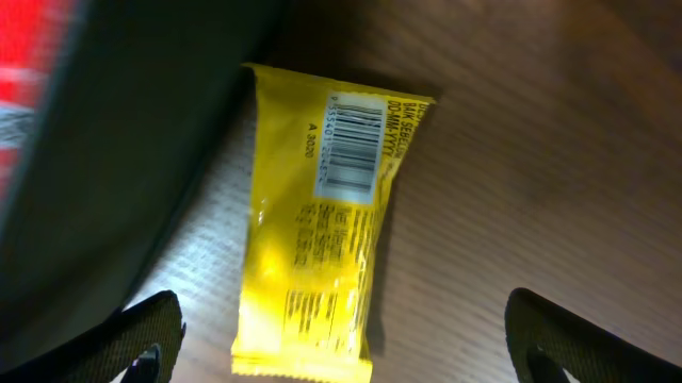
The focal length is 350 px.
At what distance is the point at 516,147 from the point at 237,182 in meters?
0.100

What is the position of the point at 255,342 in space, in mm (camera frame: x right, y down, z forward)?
(-29, 54, 122)

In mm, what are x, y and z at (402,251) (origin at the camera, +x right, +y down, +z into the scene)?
(25, 24, 134)

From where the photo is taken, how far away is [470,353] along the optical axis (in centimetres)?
15.0

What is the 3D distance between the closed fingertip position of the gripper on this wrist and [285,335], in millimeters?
35

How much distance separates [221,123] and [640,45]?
0.457 feet

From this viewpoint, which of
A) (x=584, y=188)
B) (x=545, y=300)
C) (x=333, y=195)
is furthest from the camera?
(x=584, y=188)

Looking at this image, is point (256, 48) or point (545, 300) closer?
point (545, 300)

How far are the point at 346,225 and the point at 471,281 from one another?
65 millimetres

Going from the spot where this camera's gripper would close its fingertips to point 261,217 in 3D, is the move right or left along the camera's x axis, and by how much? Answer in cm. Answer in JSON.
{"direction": "left", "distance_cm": 2.3}

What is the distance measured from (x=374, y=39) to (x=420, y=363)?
0.134 metres

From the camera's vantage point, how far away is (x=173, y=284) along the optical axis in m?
0.139

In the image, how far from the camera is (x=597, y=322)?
0.475 feet

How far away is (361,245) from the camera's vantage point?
0.110m

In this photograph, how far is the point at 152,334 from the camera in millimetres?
82

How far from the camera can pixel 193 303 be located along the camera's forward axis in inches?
5.61

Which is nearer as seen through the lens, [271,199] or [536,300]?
[536,300]

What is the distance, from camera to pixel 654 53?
0.111 meters

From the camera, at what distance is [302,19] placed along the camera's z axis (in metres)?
0.108

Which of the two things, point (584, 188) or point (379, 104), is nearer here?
point (379, 104)

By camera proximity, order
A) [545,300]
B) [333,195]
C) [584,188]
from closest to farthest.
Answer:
[545,300], [333,195], [584,188]

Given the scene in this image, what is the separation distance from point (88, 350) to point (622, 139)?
0.535 ft

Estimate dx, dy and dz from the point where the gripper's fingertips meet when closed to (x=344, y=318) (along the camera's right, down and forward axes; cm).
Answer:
(0.3, 0.9, 2.4)

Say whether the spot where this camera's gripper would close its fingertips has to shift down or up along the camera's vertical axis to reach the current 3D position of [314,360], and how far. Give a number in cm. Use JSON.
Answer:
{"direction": "down", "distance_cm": 2.7}

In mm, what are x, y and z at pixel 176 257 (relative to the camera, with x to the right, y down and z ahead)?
(-64, 27, 136)

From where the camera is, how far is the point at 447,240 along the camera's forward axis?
133 mm
